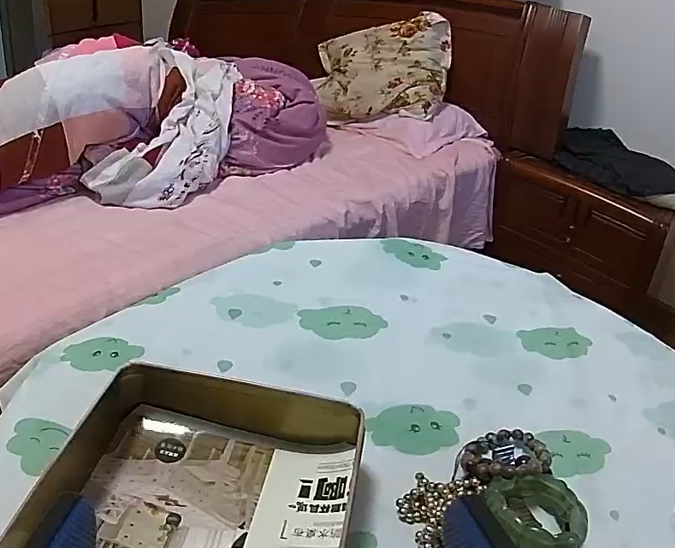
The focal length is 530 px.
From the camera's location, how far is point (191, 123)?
3.654ft

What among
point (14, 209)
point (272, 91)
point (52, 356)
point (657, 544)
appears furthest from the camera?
point (272, 91)

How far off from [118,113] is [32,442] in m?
0.936

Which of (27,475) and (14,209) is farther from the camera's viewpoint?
(14,209)

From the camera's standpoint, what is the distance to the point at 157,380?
307 millimetres

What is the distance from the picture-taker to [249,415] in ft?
1.015

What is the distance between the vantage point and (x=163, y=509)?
0.845 ft

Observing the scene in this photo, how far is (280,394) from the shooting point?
0.966ft

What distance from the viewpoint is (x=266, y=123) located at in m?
1.196

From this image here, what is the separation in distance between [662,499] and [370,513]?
0.674 ft

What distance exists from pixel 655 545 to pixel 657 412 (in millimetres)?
129

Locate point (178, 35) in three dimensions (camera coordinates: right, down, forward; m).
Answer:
(-0.796, -1.311, 2.531)

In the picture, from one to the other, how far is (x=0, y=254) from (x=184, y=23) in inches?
83.45

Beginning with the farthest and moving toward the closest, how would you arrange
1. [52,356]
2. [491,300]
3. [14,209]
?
1. [14,209]
2. [491,300]
3. [52,356]

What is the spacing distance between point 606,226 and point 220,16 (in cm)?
196.0

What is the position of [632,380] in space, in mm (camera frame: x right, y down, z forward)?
(250, 77, 385)

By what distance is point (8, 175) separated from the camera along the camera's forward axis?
3.074 feet

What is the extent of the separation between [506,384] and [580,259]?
117.1 centimetres

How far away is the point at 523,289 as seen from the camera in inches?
19.36

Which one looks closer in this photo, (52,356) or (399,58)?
(52,356)

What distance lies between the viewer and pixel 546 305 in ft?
1.542

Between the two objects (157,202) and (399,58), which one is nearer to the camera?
(157,202)

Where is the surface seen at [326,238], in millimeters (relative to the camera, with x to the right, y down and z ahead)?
(-21, -71, 1040)
